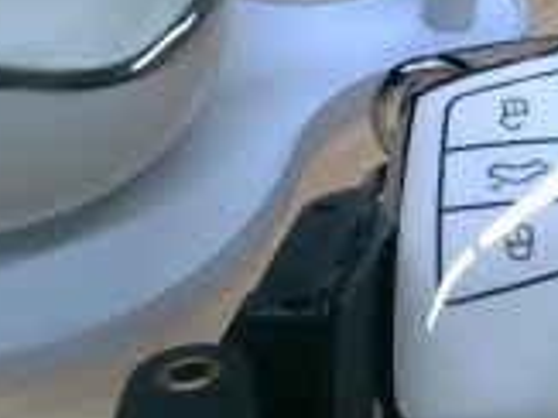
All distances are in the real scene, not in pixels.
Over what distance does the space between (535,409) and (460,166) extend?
36 mm

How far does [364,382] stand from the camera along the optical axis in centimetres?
8.4

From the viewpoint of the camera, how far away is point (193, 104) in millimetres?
204

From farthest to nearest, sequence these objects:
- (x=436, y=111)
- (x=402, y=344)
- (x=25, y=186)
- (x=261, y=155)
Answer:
(x=261, y=155) → (x=25, y=186) → (x=436, y=111) → (x=402, y=344)

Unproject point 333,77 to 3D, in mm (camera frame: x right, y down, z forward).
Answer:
(19, -45, 252)

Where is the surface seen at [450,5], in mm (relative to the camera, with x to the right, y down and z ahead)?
(59, -71, 252)

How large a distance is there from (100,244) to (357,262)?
0.488 ft

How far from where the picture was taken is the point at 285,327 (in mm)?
73

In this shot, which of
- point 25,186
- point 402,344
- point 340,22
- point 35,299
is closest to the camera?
point 402,344

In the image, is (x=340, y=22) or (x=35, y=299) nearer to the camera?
(x=35, y=299)

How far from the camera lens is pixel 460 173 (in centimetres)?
9.9

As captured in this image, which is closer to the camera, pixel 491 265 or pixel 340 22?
pixel 491 265

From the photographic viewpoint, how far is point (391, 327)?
0.294ft

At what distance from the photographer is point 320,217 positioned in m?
0.093

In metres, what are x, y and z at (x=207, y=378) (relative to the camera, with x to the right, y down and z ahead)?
(-0.006, 0.015, 0.071)

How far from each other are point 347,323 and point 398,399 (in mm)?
14

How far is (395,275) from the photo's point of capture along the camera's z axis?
93 millimetres

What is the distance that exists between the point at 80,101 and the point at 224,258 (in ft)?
0.213

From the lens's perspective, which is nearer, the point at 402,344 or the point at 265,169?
the point at 402,344

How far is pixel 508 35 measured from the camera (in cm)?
26.0

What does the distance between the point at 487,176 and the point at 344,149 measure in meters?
0.155

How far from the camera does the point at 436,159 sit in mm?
103

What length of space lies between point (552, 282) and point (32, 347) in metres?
0.155
